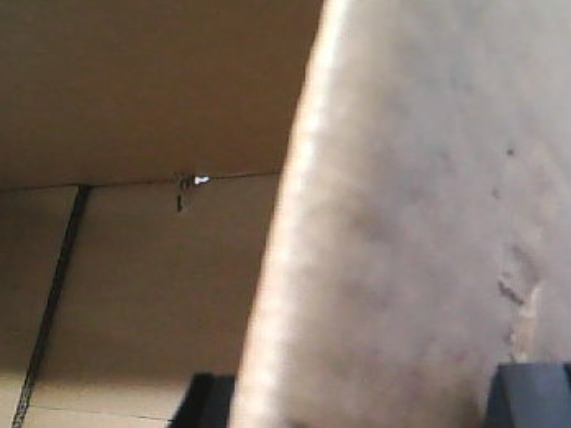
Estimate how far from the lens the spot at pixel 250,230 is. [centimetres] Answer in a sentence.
The camera sees the spot at pixel 250,230 at a depth of 40.0 cm.
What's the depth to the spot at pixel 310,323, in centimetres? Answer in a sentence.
The spot at pixel 310,323 sits 8.1 cm from the camera.
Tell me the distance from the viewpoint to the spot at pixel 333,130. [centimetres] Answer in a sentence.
In camera coordinates, the spot at pixel 333,130 has a depth of 8.6 cm.
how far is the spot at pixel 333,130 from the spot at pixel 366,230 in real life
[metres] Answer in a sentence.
distance from the spot at pixel 366,230 to the spot at pixel 333,130 is roughly 0.011 m
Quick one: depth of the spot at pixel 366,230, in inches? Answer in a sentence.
From the viewpoint of this photo, the spot at pixel 366,230 is 3.4 in away.
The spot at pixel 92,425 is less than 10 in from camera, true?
nope
